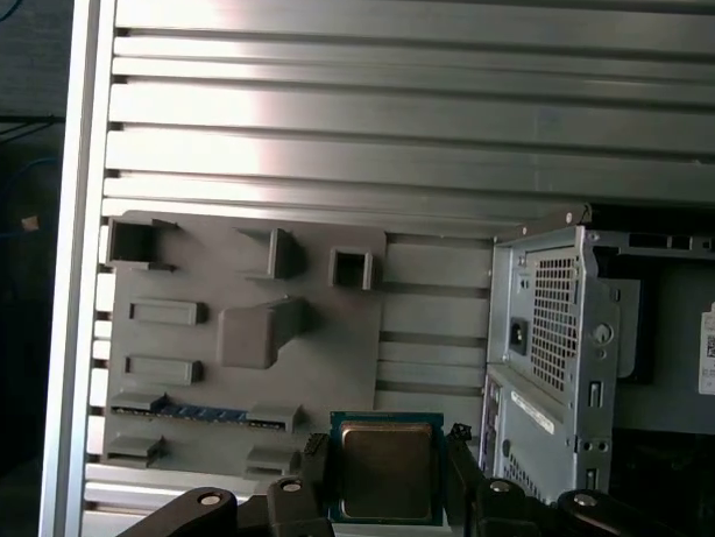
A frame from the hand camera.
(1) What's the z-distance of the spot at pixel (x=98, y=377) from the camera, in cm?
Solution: Depth: 38.3 centimetres.
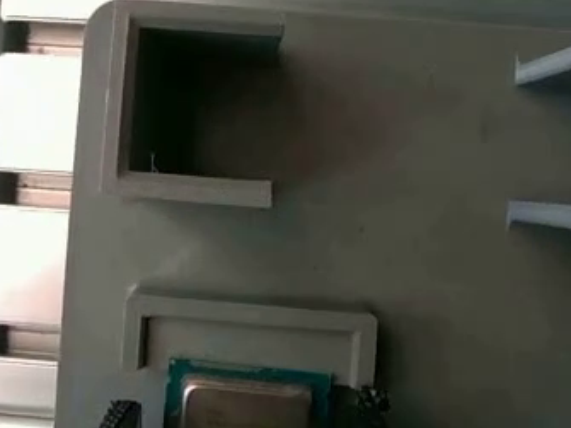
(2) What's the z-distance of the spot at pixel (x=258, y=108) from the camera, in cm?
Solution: Depth: 16.7 centimetres.
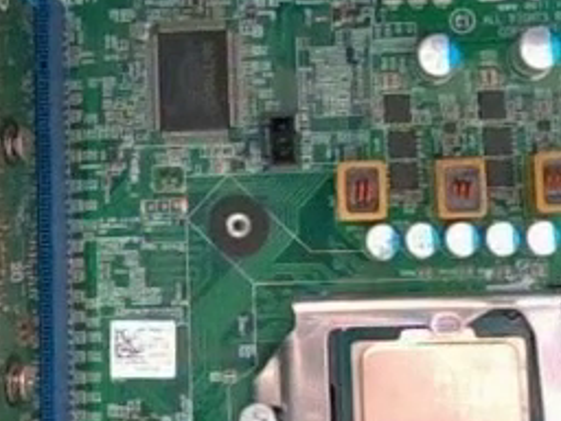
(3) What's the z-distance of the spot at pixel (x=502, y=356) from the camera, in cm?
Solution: Depth: 16.4 centimetres.
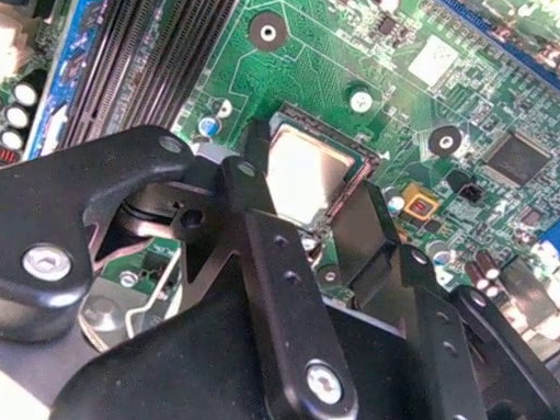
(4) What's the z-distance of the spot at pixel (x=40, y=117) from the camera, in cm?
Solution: Depth: 11.3 centimetres.
